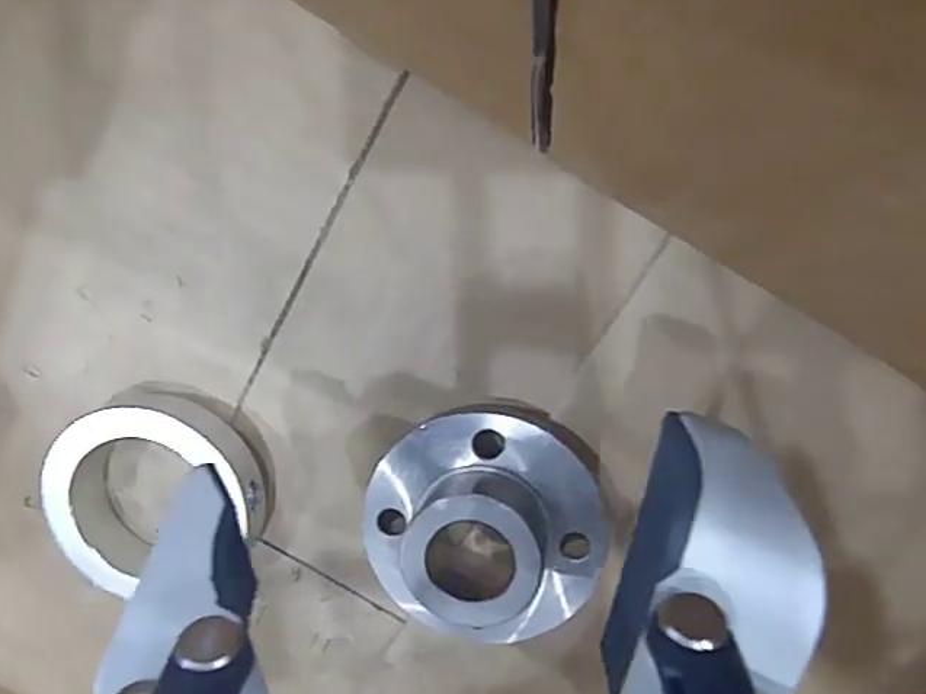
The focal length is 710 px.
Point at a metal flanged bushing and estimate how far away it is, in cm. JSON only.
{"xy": [487, 516], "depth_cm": 15.0}
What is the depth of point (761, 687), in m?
0.082
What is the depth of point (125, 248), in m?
0.156
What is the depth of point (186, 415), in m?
0.161
